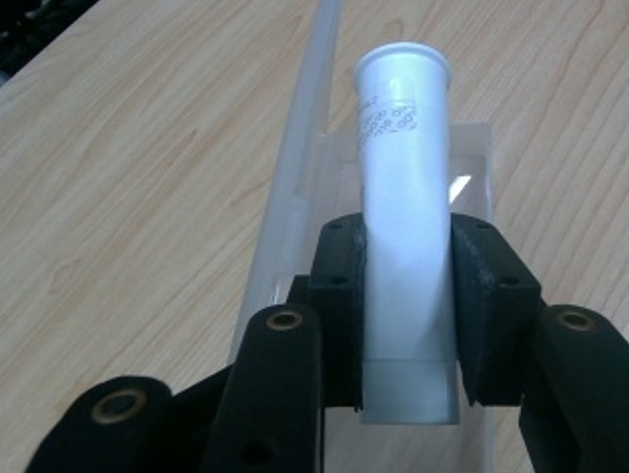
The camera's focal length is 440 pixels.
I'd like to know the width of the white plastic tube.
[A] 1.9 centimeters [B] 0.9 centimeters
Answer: A
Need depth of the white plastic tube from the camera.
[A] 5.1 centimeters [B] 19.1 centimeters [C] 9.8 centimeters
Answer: C
